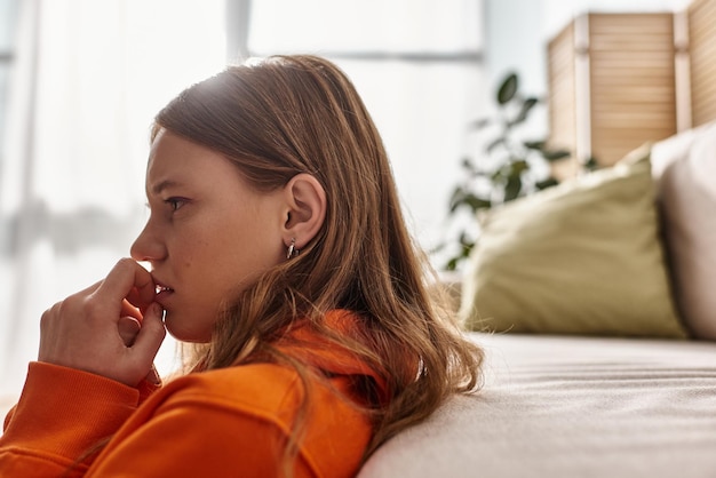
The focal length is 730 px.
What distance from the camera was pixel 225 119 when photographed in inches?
32.0

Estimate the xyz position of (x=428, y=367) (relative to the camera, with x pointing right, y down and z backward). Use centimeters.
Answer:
(7, 13, -75)

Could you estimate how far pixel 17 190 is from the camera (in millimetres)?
3025

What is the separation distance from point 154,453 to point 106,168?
274 centimetres

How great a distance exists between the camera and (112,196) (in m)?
3.08

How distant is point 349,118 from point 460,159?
237cm

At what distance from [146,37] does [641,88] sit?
6.55 ft

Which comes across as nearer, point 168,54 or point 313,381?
point 313,381

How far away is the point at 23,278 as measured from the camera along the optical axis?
2990 mm

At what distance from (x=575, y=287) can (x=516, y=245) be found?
18 centimetres

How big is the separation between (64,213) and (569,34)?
215cm

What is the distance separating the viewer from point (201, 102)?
2.75 feet

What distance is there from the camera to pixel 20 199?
9.93 ft

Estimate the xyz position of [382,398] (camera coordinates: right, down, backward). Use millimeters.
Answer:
(24, 154, -704)

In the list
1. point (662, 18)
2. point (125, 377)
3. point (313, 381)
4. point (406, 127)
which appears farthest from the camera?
point (406, 127)

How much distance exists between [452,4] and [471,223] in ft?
3.15

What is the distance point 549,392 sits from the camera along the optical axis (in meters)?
0.78

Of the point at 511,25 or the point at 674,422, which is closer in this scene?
the point at 674,422

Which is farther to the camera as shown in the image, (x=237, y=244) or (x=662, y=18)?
(x=662, y=18)

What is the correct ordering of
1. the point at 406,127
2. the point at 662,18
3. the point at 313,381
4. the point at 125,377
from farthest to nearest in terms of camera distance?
the point at 406,127 > the point at 662,18 > the point at 125,377 > the point at 313,381

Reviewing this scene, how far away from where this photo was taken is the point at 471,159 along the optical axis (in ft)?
10.4

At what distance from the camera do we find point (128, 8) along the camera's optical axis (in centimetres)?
309

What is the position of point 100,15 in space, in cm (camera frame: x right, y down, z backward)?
(-109, -94, -308)
